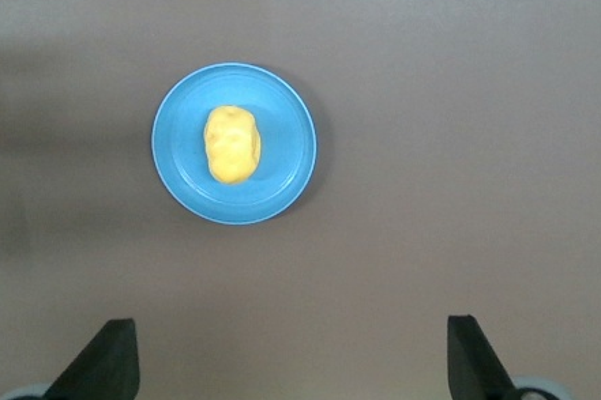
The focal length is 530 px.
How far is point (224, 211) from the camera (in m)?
0.65
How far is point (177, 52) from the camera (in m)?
0.64
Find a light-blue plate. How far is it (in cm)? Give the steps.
Position in the image: (250, 87)
Edges: (153, 143), (315, 143)
Apparent size = 315 − 153 = 162 px
Physical size ≈ 19.6 cm
Distance from the camera = focal length × physical size ÷ apparent size = 530 × 19.6 ÷ 162 = 64.1 cm
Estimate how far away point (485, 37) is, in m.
0.62
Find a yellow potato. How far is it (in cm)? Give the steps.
Position in the image: (232, 138)
Edges: (226, 105), (239, 183)
Apparent size = √((239 − 226)² + (183 − 105)²) = 79 px
Physical size ≈ 9.1 cm
Distance from the camera = focal length × physical size ÷ apparent size = 530 × 9.1 ÷ 79 = 61.1 cm
